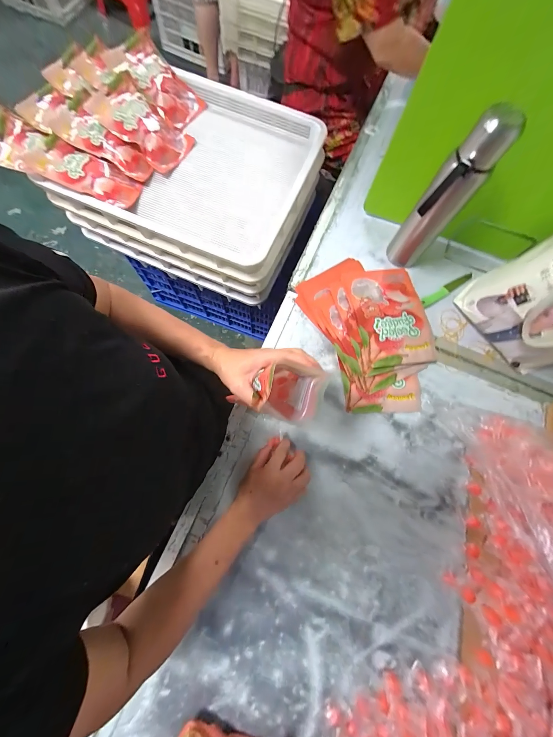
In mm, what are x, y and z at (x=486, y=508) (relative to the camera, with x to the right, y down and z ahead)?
(377, 252, 460)

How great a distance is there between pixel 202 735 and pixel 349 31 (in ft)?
4.61

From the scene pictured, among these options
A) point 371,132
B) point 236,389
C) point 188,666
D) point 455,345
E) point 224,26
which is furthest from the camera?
point 224,26

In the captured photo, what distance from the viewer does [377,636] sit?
42.0cm

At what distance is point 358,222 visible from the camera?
637 millimetres

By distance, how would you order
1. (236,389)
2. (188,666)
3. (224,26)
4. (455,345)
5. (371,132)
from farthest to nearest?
1. (224,26)
2. (371,132)
3. (455,345)
4. (188,666)
5. (236,389)

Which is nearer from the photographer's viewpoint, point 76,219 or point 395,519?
point 395,519

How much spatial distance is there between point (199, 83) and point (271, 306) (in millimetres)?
640

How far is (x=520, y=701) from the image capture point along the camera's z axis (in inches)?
14.93

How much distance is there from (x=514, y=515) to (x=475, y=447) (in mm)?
116

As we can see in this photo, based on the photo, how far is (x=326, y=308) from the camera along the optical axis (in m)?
0.56

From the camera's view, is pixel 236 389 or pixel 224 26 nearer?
pixel 236 389

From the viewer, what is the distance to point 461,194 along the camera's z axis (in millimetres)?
434

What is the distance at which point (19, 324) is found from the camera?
19.2 centimetres

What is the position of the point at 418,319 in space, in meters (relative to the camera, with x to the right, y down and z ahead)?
(0.305, -0.106, 0.549)

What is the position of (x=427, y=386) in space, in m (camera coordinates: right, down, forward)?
(0.316, 0.037, 0.535)

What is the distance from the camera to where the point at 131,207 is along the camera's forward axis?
2.114 feet

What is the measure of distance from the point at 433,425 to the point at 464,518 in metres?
0.17

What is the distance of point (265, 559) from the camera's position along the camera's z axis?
44.1 cm

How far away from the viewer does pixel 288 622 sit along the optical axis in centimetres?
42.2

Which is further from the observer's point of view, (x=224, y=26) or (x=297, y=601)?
(x=224, y=26)

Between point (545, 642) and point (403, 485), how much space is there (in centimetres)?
26.1

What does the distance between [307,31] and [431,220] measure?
27.03 inches
